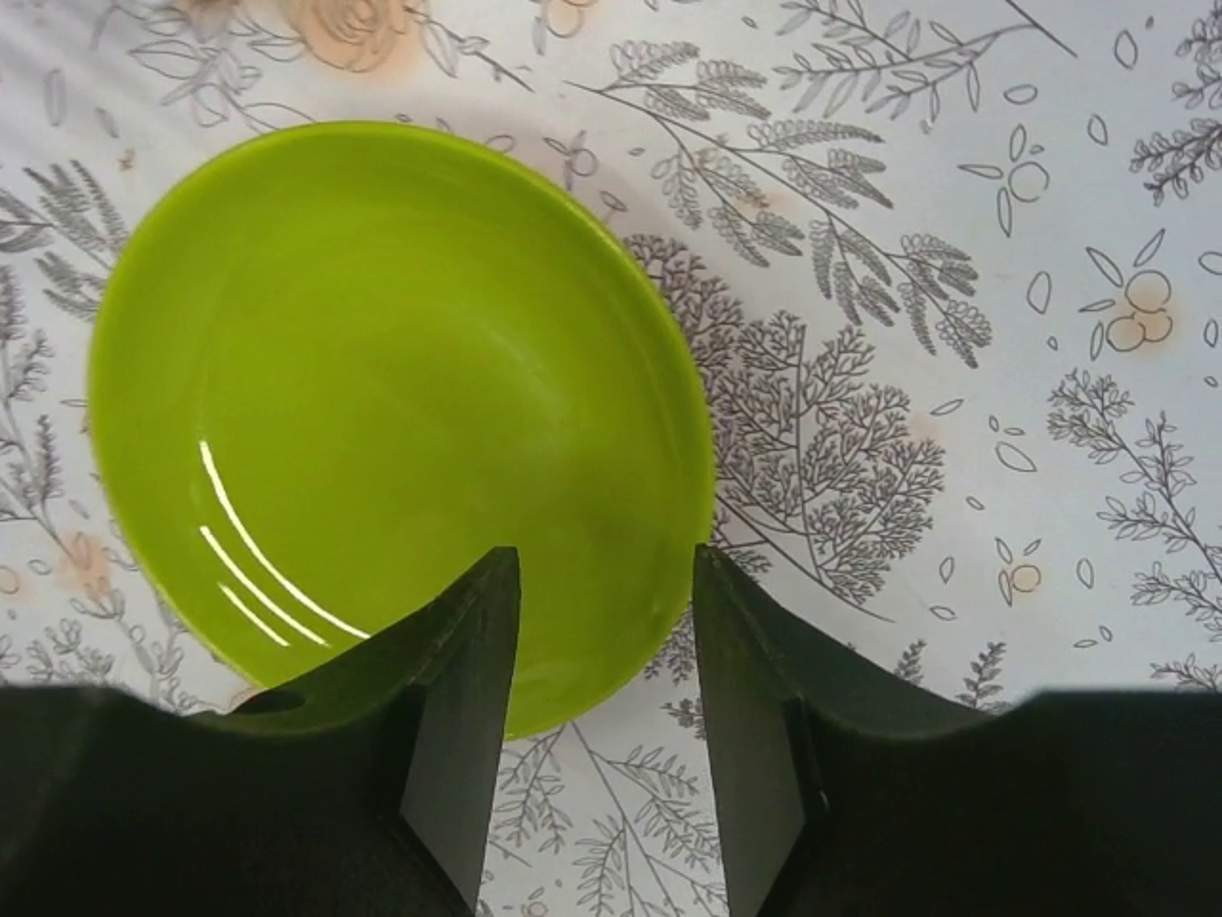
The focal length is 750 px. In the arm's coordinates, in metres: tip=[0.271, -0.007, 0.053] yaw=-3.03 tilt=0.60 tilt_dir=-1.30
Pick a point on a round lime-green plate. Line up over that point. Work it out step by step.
Round lime-green plate: at (379, 363)
Where the gripper would land: (622, 504)
Offset right in the picture ≈ -0.061 m
Offset up in the picture ≈ 0.033 m
Picture right, in the arm's axes = (cos(yaw), sin(yaw)) = (cos(-3.03), sin(-3.03)) = (-0.994, -0.111)
Picture up, in the arm's axes = (-sin(yaw), cos(yaw)) = (0.111, -0.994)
Move = offset right · picture right + offset up · picture up = -0.061 · (-0.994, -0.111) + 0.033 · (0.111, -0.994) = (0.064, -0.026) m
Goal = tip + move = (0.271, -0.007) + (0.064, -0.026) = (0.335, -0.033) m
Length of the move = √(0.064² + (-0.026)²) = 0.069 m
Lined up before the move (within 0.02 m)? 0.069 ≥ 0.02, so no
